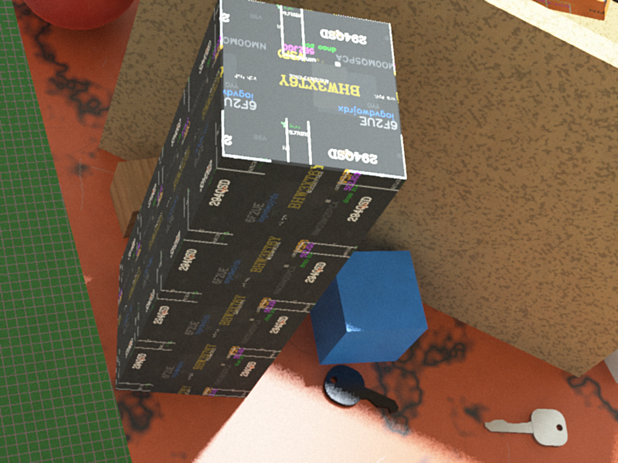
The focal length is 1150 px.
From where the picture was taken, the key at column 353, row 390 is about 60.4 centimeters away.
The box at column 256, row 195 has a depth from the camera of 40.8 centimeters.
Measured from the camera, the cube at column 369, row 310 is 58.1 centimeters away.
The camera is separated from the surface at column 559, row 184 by 53.1 centimeters.
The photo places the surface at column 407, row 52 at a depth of 49.6 centimeters.
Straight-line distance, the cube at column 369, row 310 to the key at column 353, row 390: 4.9 centimeters.
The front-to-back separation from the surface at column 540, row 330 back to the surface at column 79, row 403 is 68.9 centimeters.
